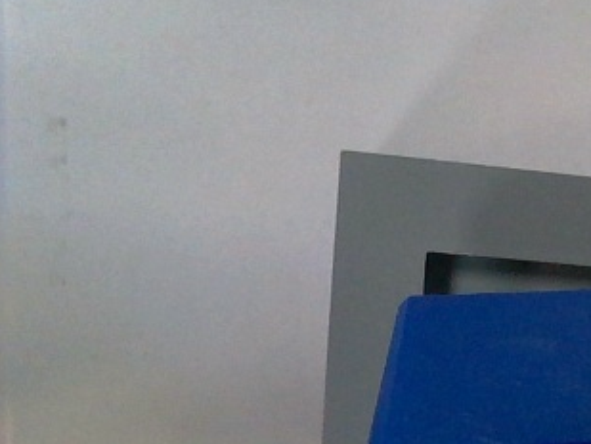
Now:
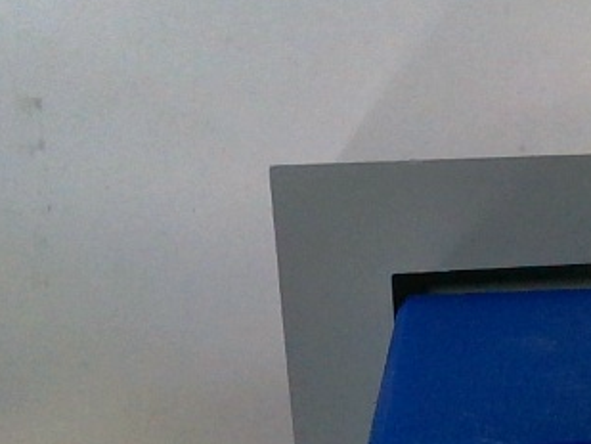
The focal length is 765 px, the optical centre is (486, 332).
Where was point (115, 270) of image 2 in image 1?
[127, 271]
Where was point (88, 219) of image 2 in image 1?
[104, 225]
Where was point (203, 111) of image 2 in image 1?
[210, 133]
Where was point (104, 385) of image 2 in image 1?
[113, 375]
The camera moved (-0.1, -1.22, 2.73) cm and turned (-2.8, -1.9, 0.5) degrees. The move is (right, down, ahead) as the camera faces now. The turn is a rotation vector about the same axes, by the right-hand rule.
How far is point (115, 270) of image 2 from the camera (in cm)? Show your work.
Match in image 1: (127, 271)
Lens distortion: small
Without the rotation = (127, 271) rotated by (2.8, 1.9, -0.5) degrees = (155, 237)
Disparity in x = 155 - 115 = 40 px
Pixels from centre = 155 - 486 = -331 px
Depth = (focal length * move right - pixels from centre * move ahead) / disparity = (765 * (-0.1) - (-331) * 2.73) / 40 = (-76.5 - (-903.63)) / 40 = 827.13 / 40 = 20.7 cm
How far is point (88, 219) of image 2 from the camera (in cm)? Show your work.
Match in image 1: (104, 225)
Lens distortion: small
Without the rotation = (104, 225) rotated by (2.8, 1.9, -0.5) degrees = (131, 192)
Disparity in x = 131 - 88 = 43 px
Pixels from centre = 131 - 486 = -355 px
Depth = (focal length * move right - pixels from centre * move ahead) / disparity = (765 * (-0.1) - (-355) * 2.73) / 43 = (-76.5 - (-969.15)) / 43 = 892.65 / 43 = 20.8 cm
